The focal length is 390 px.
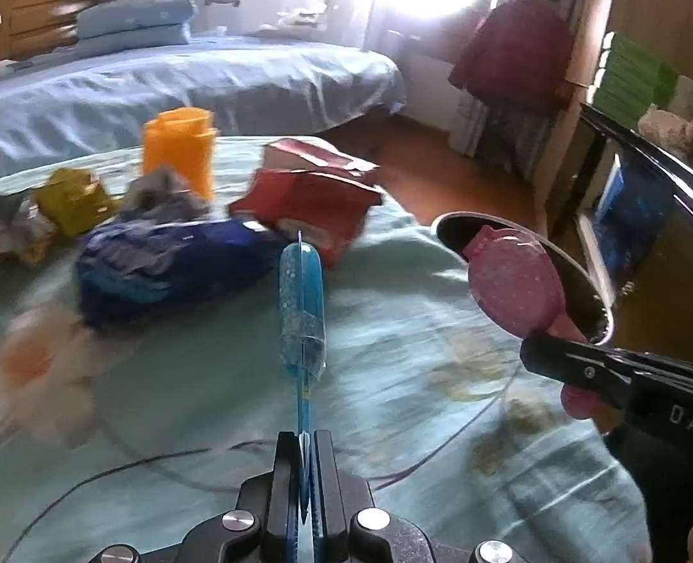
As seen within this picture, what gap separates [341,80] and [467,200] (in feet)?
2.804

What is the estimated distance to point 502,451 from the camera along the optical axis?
16.1 centimetres

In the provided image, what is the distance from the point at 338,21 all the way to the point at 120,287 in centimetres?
200.1

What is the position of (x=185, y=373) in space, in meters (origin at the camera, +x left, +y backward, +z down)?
(0.073, -0.165, 0.041)

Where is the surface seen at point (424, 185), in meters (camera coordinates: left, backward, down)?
(-0.361, -1.744, -0.445)

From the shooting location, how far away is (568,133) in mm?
1498

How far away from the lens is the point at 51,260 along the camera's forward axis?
0.212m

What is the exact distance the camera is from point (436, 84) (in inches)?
91.65

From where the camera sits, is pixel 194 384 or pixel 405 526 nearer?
pixel 405 526

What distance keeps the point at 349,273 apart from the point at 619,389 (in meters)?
0.169

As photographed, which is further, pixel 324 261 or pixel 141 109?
pixel 141 109

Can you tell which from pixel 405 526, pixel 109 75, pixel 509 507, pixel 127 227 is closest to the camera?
pixel 405 526

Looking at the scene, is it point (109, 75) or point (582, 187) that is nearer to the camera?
point (109, 75)

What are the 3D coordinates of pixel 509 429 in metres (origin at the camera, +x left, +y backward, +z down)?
(-0.082, -0.171, 0.069)

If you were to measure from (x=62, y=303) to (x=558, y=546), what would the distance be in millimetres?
287

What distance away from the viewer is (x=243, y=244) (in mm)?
187

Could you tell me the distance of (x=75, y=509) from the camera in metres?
0.103

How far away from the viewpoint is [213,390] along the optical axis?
6.34 inches

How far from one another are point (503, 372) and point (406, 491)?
9.6cm

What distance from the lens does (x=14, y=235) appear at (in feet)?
0.616

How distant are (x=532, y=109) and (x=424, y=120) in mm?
837

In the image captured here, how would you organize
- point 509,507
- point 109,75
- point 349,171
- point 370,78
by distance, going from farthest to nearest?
point 370,78 → point 109,75 → point 349,171 → point 509,507

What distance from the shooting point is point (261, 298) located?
8.35 inches
